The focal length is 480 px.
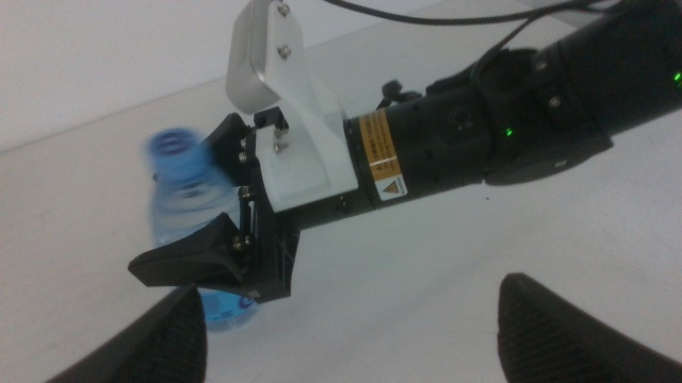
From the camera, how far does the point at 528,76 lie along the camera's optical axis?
9.48 inches

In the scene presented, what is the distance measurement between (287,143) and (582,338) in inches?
7.60

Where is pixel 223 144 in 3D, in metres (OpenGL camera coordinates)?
(-0.068, 0.028, -0.280)

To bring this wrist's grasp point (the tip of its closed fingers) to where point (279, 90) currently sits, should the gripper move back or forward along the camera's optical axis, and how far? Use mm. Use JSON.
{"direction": "forward", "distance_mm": 96}

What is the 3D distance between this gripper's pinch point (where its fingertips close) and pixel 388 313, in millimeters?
276

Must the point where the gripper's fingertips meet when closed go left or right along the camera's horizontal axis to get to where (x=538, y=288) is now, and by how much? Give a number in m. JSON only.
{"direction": "right", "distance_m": 0.040}

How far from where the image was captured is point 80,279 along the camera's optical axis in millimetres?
423

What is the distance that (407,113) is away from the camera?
0.260 metres

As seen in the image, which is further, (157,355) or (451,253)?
(451,253)

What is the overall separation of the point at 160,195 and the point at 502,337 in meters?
0.221

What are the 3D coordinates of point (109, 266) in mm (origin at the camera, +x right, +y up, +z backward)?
(-207, -67, -434)

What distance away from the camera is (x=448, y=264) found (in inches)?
16.50

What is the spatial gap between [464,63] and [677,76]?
489 mm

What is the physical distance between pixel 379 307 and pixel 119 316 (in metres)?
0.211

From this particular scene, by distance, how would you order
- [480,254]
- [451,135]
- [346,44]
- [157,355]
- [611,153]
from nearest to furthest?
[157,355] < [451,135] < [480,254] < [611,153] < [346,44]

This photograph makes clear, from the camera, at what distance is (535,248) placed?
432mm

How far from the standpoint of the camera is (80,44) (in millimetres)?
492

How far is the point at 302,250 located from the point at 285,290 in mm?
176

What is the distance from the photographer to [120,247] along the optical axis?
1.479ft

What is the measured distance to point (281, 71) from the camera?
22.0cm

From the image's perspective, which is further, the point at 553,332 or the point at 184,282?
the point at 184,282

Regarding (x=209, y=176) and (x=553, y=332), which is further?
(x=209, y=176)

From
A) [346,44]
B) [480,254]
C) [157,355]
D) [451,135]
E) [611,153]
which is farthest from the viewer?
[346,44]

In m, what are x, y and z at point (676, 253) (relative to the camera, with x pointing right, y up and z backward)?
(0.294, -0.055, -0.425)

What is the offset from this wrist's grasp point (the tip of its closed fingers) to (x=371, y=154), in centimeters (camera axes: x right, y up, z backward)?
(1.2, 5.1, -13.6)

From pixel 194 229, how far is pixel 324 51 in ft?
1.557

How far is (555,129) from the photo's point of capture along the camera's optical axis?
241 mm
